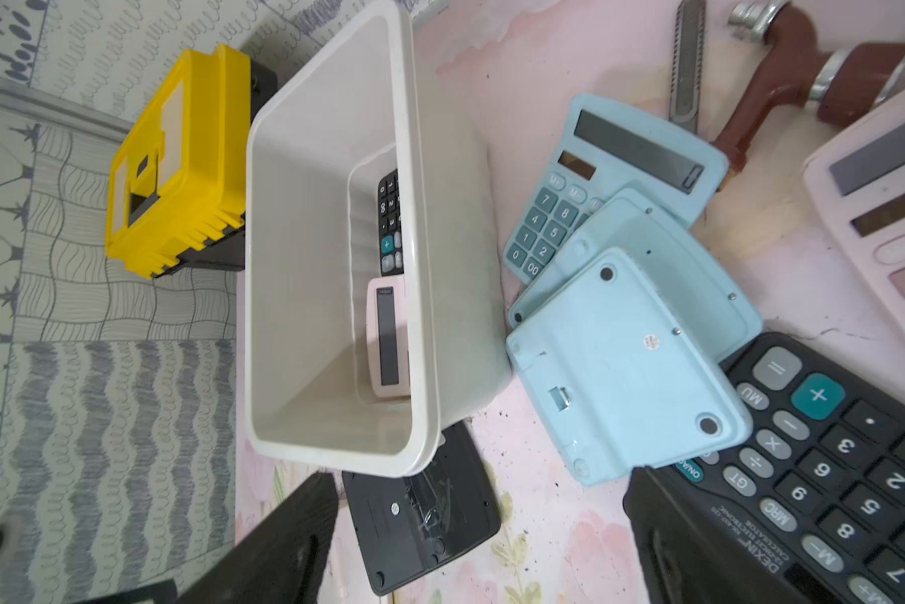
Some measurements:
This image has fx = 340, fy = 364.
what sideways move puts the gripper in line with the utility knife @ [687, 64]?
right by 14.9 centimeters

In the wrist camera image, does the gripper need to move up or down to point straight at the utility knife @ [687, 64]?
up

fingertips to the utility knife @ [687, 64], forward component along the gripper's pointing direction only?
22.7 centimeters

